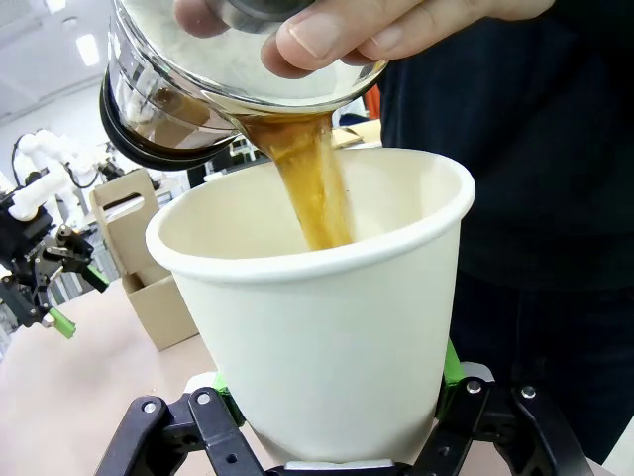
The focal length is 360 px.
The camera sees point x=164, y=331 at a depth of 43.7 centimetres.
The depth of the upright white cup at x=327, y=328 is 6.7 centimetres.
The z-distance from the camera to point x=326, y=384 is 7.5 centimetres.
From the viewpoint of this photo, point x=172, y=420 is 9.3 centimetres away.
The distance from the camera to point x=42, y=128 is 447.8 centimetres.
